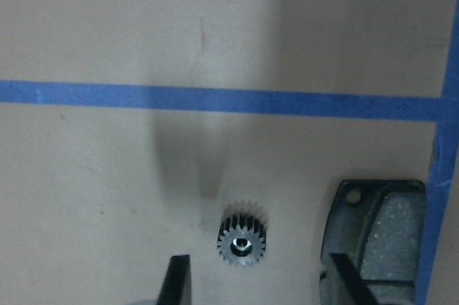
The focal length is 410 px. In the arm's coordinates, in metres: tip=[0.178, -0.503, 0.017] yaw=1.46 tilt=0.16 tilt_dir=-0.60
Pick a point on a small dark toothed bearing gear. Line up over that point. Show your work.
Small dark toothed bearing gear: pixel (240, 242)
Going straight down, the gripper lands at: (258, 250)
Offset right in the image ≈ -0.007 m
Offset up in the image ≈ 0.002 m
Image right, in the arm's axes = (cos(yaw), sin(yaw)) = (cos(1.46), sin(1.46)) = (0.111, 0.994)
Image up, in the arm's axes = (-sin(yaw), cos(yaw)) = (-0.994, 0.111)
Move = offset right × image right + offset up × image up = -0.007 × (0.111, 0.994) + 0.002 × (-0.994, 0.111) = (-0.003, -0.007) m
Target = tip + move = (0.178, -0.503) + (-0.003, -0.007) = (0.175, -0.510) m
Length of the move = √((-0.003)² + (-0.007)²) = 0.008 m
Lined up before moving (within 0.02 m)? 0.008 < 0.02, so yes
